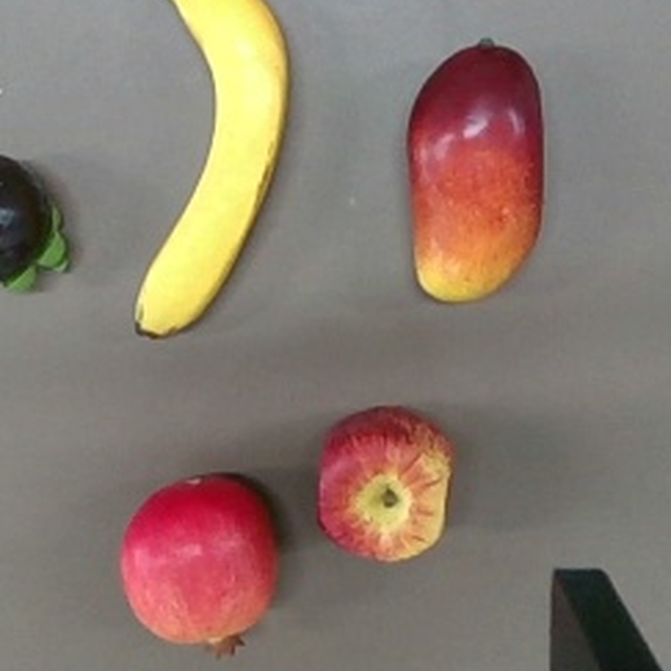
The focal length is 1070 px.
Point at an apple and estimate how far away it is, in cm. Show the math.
Position in the image: (390, 456)
Opposite edges: (385, 407), (385, 559)
Size in pixels = 559 − 407 = 152 px
Actual size ≈ 6.9 cm
Distance from the camera = focal length × actual size ÷ size in pixels = 1070 × 6.9 ÷ 152 = 48.6 cm
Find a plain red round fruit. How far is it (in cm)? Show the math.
Position in the image: (200, 542)
Opposite edges: (177, 641), (223, 476)
Size in pixels = √((223 − 177)² + (641 − 476)²) = 171 px
Actual size ≈ 7.9 cm
Distance from the camera = focal length × actual size ÷ size in pixels = 1070 × 7.9 ÷ 171 = 49.4 cm
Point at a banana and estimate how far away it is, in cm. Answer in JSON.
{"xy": [230, 23], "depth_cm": 50.7}
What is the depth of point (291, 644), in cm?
56.9
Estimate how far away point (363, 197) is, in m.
0.54
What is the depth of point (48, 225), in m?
0.52
